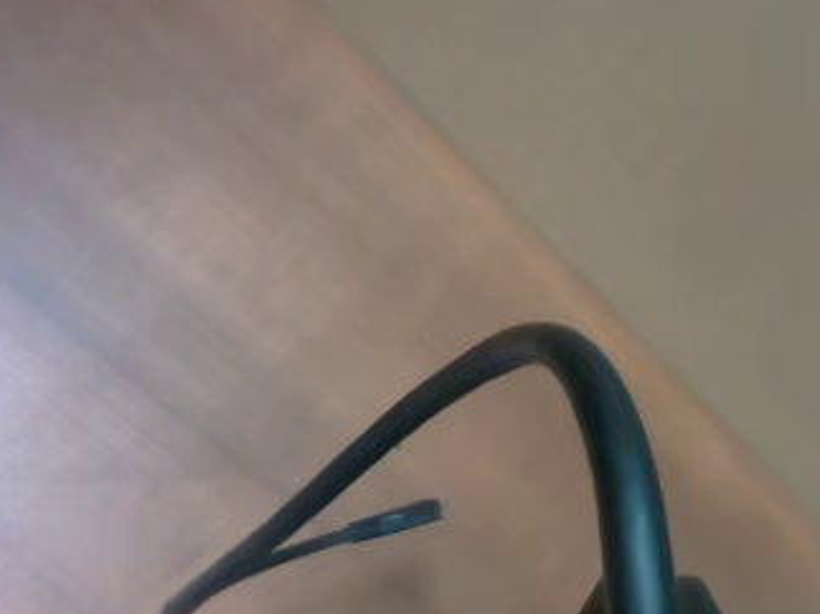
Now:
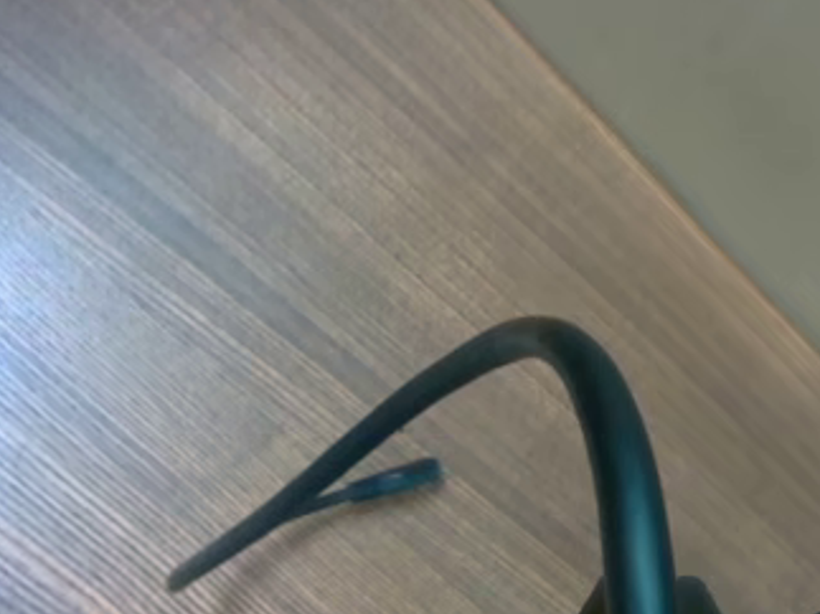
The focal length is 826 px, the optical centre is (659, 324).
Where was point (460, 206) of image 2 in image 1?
[396, 322]
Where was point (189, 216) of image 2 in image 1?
[127, 338]
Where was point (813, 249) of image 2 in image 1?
[736, 358]
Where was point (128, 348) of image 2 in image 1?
[58, 469]
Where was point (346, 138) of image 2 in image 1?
[286, 259]
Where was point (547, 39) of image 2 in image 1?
[483, 162]
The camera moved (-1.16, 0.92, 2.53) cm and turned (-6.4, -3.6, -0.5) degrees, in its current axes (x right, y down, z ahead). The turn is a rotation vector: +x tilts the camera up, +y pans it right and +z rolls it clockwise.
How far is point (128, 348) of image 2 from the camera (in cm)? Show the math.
In image 1: (58, 469)
Lens distortion: too large to triangulate
Depth ≈ 32.4 cm
